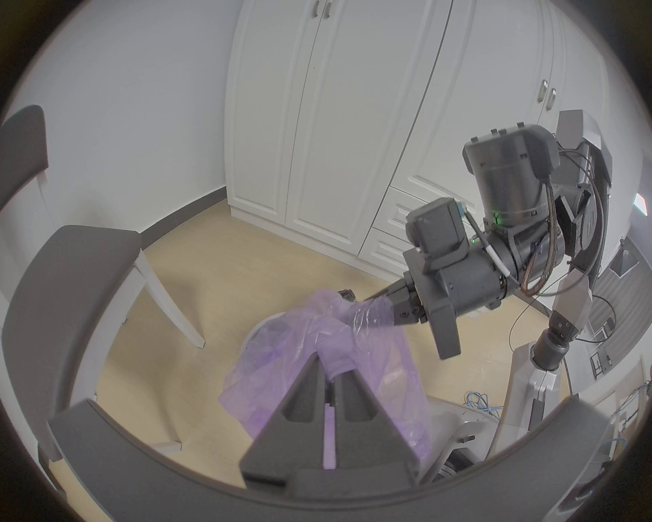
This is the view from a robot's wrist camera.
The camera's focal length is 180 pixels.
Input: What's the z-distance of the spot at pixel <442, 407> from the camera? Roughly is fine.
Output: 27 cm
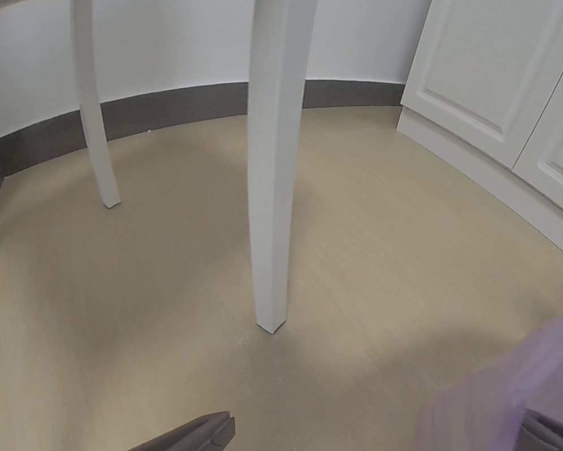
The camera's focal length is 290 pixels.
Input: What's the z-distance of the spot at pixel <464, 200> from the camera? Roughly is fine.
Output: 59 cm
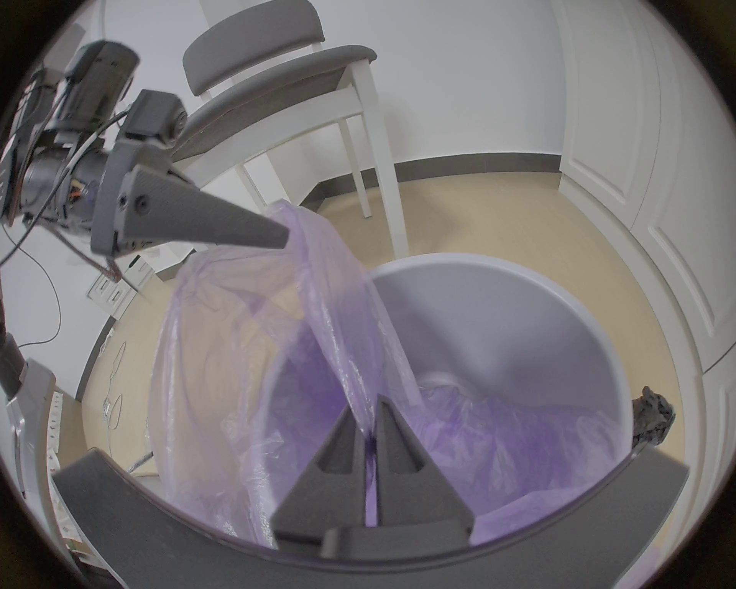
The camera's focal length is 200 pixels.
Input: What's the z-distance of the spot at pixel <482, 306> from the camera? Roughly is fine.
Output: 15 cm
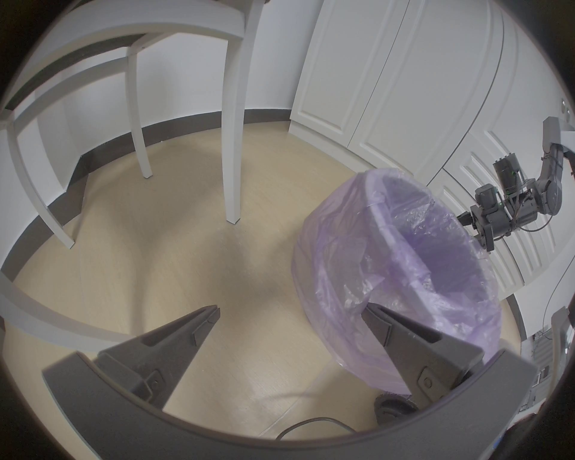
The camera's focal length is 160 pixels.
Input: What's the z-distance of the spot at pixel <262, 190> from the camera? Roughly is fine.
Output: 47 cm
